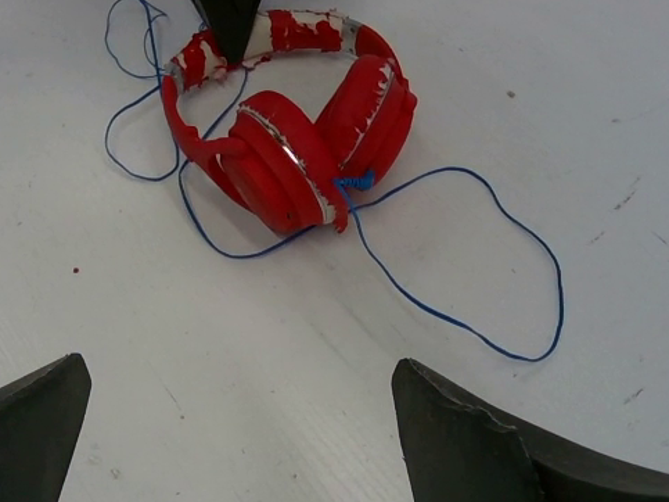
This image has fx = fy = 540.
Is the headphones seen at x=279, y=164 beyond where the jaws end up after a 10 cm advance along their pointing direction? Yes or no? Yes.
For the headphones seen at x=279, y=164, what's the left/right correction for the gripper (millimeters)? Right: 14 mm.
